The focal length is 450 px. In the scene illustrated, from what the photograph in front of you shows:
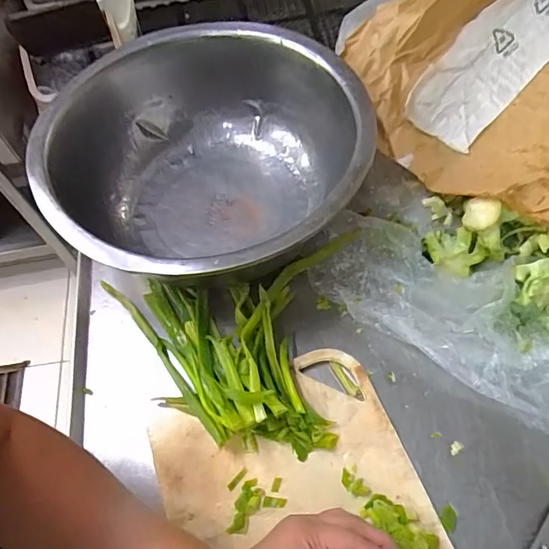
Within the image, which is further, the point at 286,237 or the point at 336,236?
the point at 336,236

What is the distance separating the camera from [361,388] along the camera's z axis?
45.1cm

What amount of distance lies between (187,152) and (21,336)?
1.233 meters

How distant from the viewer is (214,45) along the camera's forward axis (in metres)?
0.590

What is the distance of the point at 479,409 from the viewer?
0.434 m

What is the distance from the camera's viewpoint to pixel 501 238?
46.7cm

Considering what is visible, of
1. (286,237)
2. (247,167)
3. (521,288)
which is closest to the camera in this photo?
(286,237)

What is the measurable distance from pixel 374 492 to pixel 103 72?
0.560 metres

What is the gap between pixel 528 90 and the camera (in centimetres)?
54.5

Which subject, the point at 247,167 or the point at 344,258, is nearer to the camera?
the point at 344,258

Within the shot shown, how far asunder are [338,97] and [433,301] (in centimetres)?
25.9

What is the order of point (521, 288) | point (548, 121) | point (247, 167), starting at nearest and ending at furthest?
point (521, 288) < point (548, 121) < point (247, 167)

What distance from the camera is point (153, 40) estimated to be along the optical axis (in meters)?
0.580

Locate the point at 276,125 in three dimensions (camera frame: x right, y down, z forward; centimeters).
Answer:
(0.3, -19.3, 62.9)

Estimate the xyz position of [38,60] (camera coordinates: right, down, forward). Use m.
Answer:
(-0.580, -0.519, 1.192)

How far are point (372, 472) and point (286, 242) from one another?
0.229 m

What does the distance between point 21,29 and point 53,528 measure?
46.70 inches

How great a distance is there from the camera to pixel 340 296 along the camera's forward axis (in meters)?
0.512

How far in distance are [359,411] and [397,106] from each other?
1.120 feet

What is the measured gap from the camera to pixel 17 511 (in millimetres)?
308

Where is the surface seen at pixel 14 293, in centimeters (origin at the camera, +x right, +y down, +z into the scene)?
(-86.1, 6.7, 150.6)

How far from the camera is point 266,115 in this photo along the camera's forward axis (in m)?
0.632

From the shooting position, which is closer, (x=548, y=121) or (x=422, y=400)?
(x=422, y=400)
